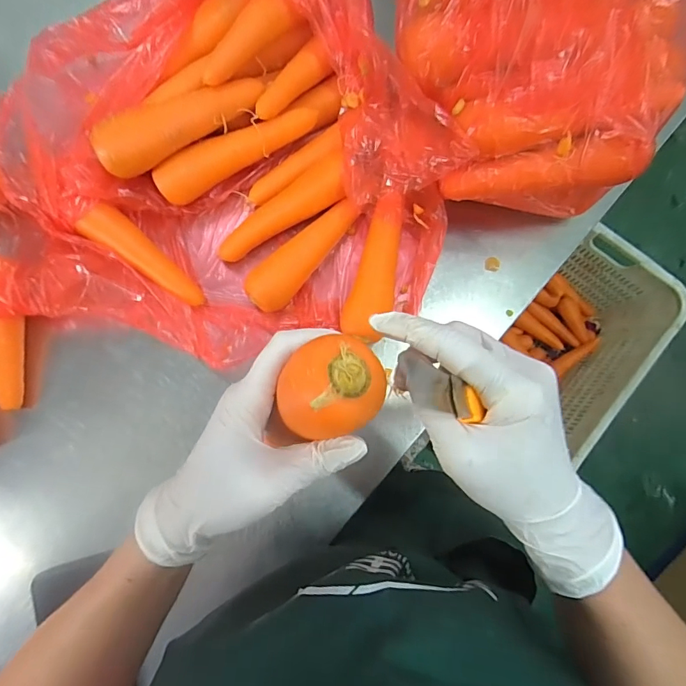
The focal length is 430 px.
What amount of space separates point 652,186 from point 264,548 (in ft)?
4.686

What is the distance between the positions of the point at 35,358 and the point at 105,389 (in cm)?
9.1

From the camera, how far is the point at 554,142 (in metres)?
0.359

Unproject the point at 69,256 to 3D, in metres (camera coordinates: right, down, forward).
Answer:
(-0.286, -0.090, 0.448)

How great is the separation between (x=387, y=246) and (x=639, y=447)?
1.051 metres

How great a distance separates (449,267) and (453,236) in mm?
35

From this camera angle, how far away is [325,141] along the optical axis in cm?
45.1

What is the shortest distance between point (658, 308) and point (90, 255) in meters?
1.096

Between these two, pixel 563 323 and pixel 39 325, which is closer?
pixel 39 325

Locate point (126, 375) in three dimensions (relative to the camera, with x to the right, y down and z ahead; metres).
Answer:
(-0.235, 0.036, 0.466)

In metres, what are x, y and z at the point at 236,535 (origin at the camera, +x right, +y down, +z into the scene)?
(-0.109, 0.196, 0.436)

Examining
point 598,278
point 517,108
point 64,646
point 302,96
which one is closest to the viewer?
point 64,646

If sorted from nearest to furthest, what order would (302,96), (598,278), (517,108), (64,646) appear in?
(64,646), (517,108), (302,96), (598,278)

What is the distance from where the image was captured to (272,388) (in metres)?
0.231

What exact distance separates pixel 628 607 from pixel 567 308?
3.296ft

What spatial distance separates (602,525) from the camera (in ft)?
0.714

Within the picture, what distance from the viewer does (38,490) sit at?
451 mm

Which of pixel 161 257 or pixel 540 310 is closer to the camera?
pixel 161 257

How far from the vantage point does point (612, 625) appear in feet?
0.717

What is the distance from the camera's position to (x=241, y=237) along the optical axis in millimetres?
460

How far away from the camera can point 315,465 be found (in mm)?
228

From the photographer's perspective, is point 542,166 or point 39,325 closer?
point 542,166

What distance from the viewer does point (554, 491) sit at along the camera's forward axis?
205 millimetres
